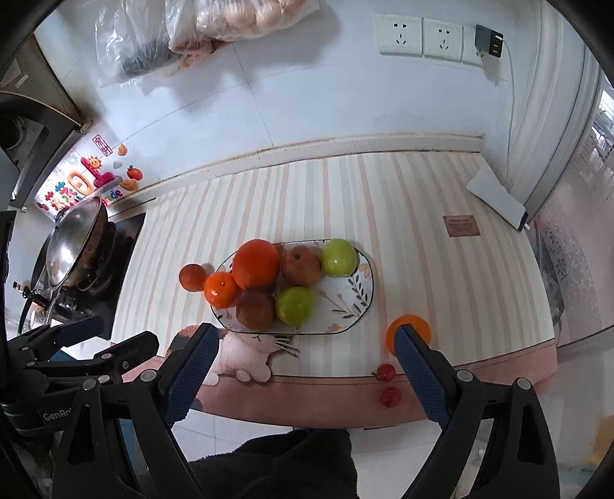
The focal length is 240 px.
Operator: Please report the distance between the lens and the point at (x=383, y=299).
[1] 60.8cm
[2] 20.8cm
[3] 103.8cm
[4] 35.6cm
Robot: [4] 35.6cm
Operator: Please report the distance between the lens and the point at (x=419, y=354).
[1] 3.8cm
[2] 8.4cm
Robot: [2] 8.4cm
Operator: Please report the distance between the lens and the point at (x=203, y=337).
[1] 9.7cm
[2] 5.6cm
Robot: [1] 9.7cm
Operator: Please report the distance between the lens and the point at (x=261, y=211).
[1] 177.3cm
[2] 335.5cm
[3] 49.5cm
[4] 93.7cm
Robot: [3] 49.5cm
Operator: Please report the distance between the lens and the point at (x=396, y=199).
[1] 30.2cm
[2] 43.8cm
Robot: [2] 43.8cm
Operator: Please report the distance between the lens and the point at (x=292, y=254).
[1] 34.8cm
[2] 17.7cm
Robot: [1] 34.8cm
